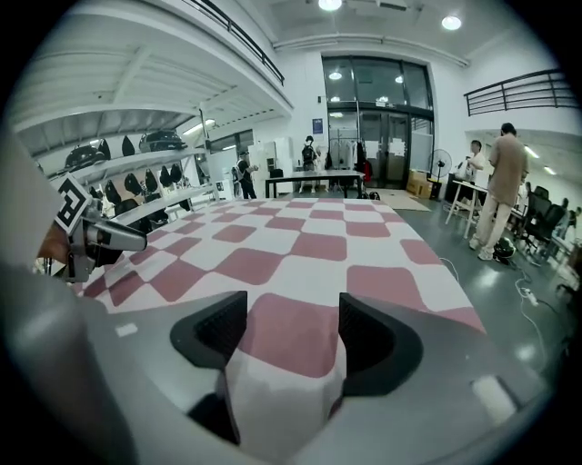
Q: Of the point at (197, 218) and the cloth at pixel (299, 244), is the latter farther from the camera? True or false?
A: False.
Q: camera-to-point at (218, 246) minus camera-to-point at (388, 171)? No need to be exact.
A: Approximately -347 centimetres.
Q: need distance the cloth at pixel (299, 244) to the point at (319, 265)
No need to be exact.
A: Approximately 6 centimetres.
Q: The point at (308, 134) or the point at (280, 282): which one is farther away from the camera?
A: The point at (308, 134).
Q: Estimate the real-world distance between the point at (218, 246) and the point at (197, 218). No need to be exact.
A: Approximately 25 centimetres.
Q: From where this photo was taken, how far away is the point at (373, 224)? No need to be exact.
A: Approximately 27 centimetres.
